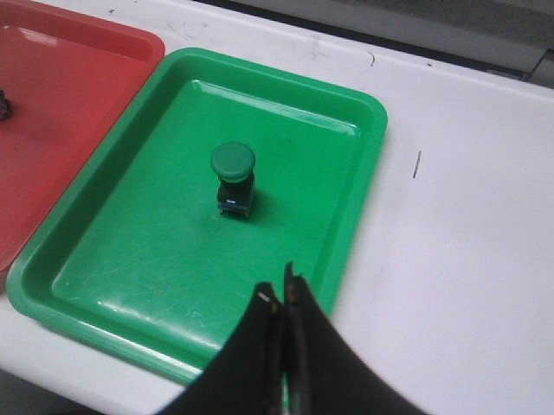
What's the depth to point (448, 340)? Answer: 0.357 meters
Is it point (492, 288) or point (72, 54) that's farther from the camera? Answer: Point (72, 54)
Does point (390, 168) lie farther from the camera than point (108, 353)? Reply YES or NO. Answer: YES
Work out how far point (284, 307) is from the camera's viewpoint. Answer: 0.096 meters
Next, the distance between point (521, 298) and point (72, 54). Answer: 0.548 meters
